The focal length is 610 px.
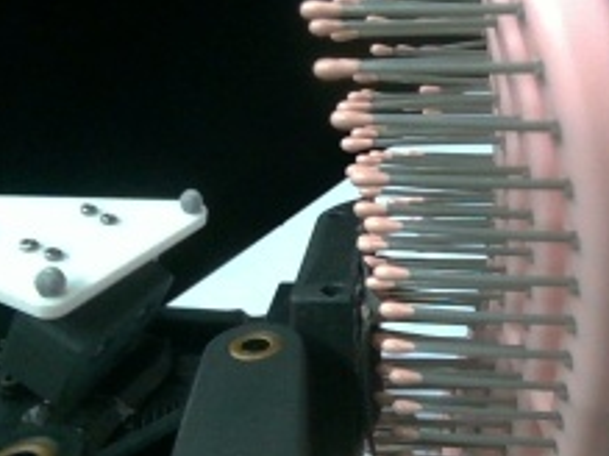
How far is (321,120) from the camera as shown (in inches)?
48.28

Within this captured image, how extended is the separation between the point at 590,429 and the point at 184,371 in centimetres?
17.2

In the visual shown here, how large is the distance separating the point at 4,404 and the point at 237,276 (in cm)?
31.0

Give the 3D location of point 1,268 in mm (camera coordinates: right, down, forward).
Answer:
(-78, 10, 171)

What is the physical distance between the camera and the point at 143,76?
1.056 meters

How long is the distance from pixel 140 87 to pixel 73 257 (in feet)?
3.075

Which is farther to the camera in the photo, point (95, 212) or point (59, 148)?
point (59, 148)

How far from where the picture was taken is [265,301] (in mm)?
452

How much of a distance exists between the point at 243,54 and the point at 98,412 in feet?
3.243

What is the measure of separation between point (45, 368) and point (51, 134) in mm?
929

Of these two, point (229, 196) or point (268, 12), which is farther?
point (229, 196)

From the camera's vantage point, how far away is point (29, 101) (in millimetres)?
1001

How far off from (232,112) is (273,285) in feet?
2.409

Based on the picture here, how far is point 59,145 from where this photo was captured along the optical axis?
104.4 centimetres

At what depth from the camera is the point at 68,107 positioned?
3.368 ft

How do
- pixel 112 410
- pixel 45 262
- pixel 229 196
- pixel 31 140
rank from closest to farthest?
pixel 45 262 < pixel 112 410 < pixel 31 140 < pixel 229 196

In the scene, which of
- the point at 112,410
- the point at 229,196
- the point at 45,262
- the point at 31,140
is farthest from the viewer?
the point at 229,196

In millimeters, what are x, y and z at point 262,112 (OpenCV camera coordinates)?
(-75, -220, 1168)

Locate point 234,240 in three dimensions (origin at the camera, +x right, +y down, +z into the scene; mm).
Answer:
(-133, 24, 1245)

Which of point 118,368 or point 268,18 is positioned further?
point 268,18

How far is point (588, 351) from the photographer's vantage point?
0.063m

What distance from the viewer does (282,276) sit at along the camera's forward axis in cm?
46.6

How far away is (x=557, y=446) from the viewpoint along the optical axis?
70 mm
